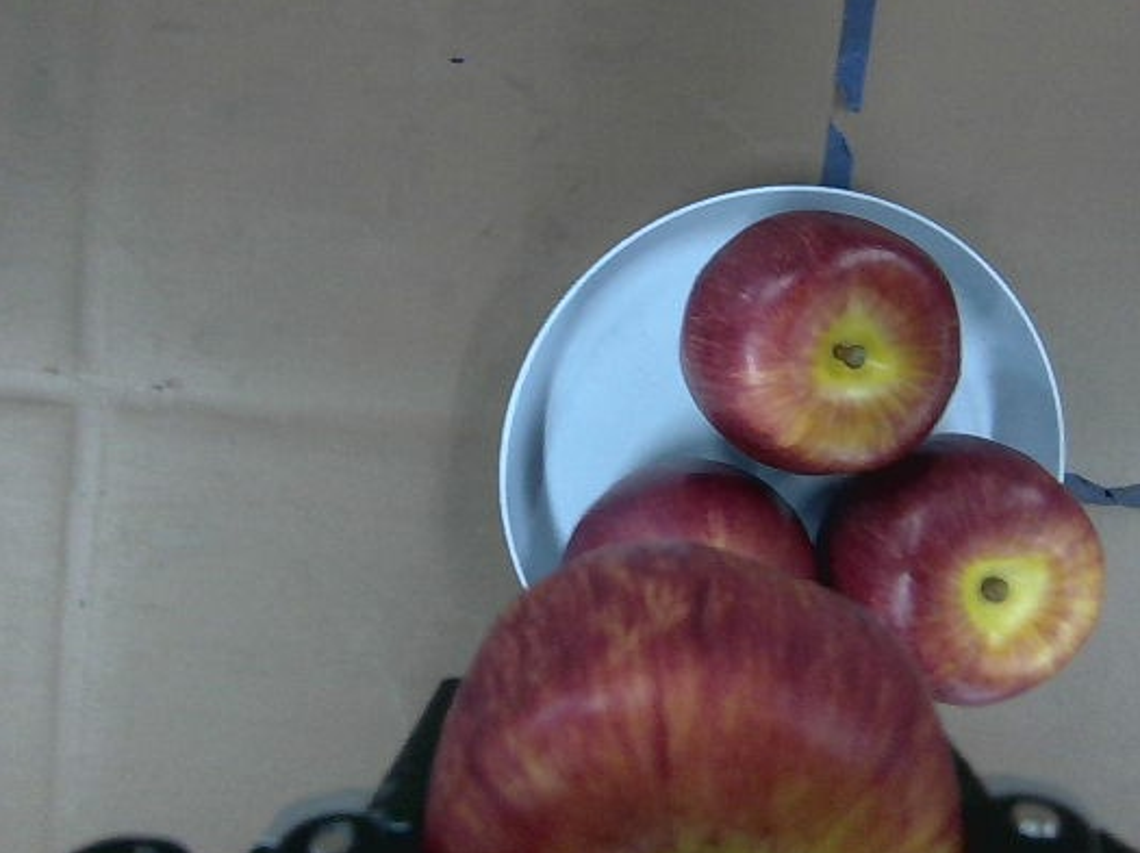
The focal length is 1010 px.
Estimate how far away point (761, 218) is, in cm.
31.6
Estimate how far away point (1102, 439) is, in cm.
35.1
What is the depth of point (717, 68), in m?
0.327
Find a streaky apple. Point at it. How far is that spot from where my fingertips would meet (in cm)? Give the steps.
Where the fingertips would meet: pixel (666, 724), depth: about 16.0 cm
Streaky apple: pixel (680, 710), depth: about 10.6 cm
Forward = object depth - fingertip depth = 10.6 - 16.0 = -5.4 cm
Right of the fingertips: about -0.3 cm
Down from the fingertips: about -2.1 cm
Total distance = sqrt(forward^2 + right^2 + down^2) = sqrt((-5.4)^2 + (-0.3)^2 + (-2.1)^2) = 5.8 cm
